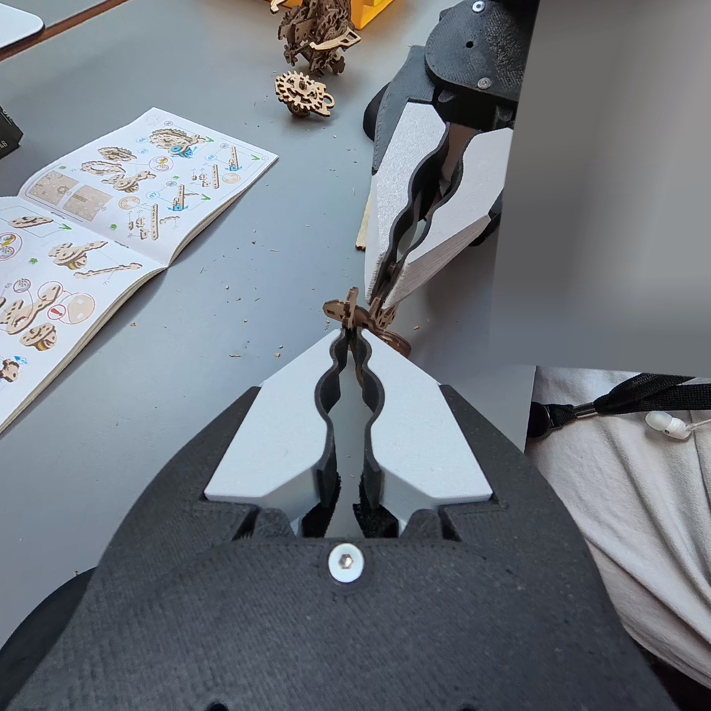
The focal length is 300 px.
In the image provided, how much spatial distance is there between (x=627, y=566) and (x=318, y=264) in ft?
1.01

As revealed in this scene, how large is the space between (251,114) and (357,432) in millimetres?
336

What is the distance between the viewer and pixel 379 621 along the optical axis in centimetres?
4.4

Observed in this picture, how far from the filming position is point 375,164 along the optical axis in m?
0.15

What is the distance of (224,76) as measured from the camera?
33.0cm

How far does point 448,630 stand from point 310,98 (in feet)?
1.28

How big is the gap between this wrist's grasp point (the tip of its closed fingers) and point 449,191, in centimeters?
8.8

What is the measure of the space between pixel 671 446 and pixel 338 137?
37.2 centimetres

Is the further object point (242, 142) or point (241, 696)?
point (242, 142)

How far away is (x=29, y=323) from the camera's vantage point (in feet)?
0.60

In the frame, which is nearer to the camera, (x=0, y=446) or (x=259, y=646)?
(x=259, y=646)

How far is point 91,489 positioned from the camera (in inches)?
6.11

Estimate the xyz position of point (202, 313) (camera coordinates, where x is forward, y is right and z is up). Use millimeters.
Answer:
(205, -105, 29)

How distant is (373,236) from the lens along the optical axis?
148 mm

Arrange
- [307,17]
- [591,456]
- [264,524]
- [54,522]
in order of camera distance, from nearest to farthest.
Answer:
1. [264,524]
2. [54,522]
3. [591,456]
4. [307,17]

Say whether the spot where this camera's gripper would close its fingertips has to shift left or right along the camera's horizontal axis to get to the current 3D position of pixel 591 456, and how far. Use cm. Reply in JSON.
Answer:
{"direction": "right", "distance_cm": 17.9}

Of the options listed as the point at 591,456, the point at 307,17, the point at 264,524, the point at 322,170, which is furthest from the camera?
the point at 307,17

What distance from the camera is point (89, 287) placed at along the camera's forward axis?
0.19m

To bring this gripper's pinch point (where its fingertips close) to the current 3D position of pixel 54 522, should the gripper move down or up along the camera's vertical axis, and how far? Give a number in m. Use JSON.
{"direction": "down", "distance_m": 0.097}

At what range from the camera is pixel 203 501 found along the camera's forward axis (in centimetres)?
6.4

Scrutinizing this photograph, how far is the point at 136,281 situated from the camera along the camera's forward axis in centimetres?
20.0

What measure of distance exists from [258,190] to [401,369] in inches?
9.40

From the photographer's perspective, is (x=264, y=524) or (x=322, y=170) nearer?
(x=264, y=524)

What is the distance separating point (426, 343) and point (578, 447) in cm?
15.0

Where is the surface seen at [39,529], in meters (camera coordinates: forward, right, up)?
(0.146, -0.155, -0.085)

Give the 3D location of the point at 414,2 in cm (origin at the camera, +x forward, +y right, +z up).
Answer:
(46.2, 9.2, 54.7)

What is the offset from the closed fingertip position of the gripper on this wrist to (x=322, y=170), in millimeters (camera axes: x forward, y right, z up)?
(125, -30, 158)
